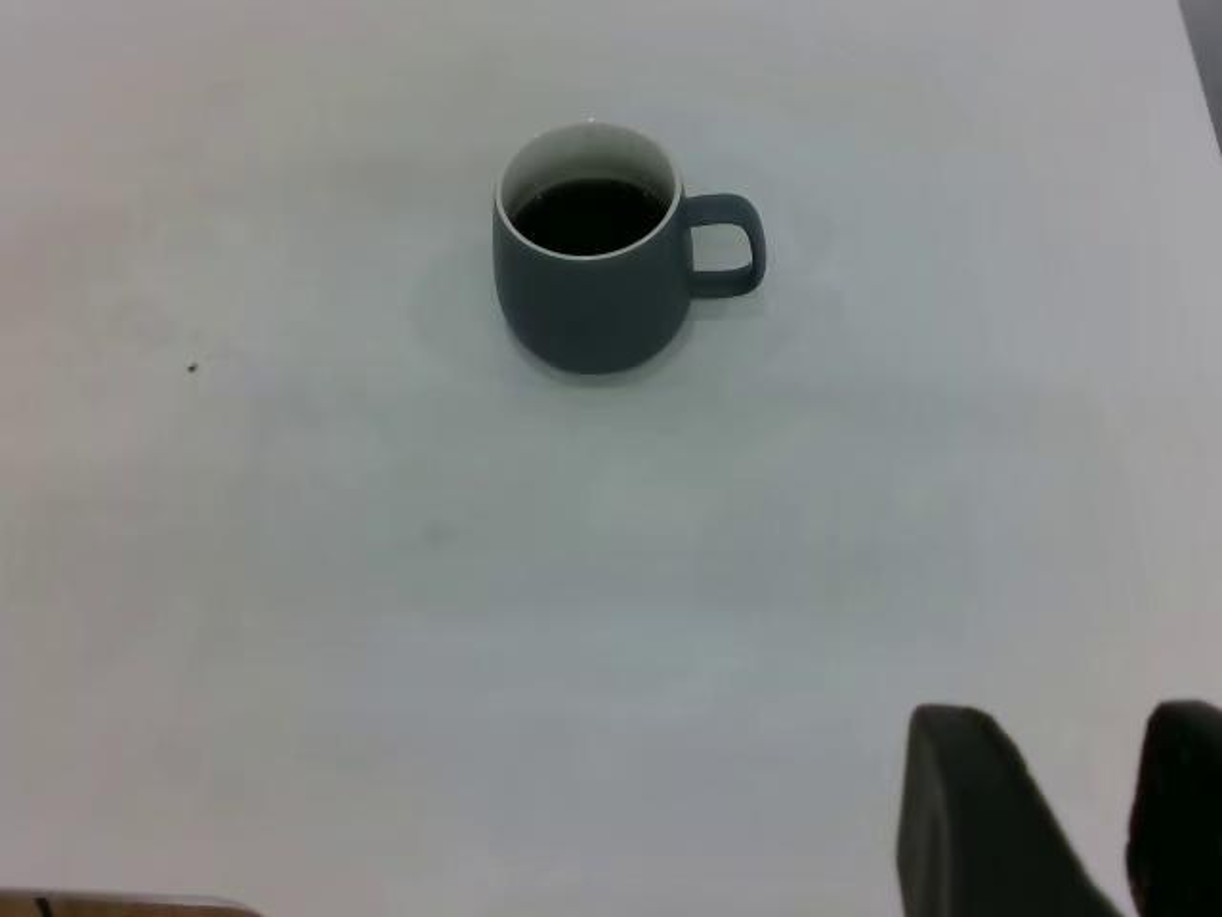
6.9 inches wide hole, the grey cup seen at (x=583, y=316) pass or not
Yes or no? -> yes
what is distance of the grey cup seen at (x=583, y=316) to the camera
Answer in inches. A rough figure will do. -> 21 inches
